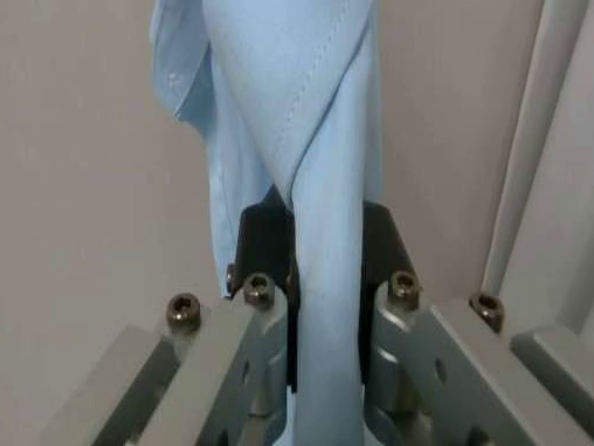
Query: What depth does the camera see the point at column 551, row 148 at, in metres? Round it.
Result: About 0.50 metres.
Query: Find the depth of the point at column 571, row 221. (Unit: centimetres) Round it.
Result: Estimated at 51 centimetres.
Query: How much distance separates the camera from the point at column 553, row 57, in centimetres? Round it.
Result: Around 47 centimetres.
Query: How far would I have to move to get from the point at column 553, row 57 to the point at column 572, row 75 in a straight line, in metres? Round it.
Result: Roughly 0.03 metres.
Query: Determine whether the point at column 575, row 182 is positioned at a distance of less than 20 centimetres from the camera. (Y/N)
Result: N.
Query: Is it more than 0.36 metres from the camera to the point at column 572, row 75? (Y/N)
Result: Y.
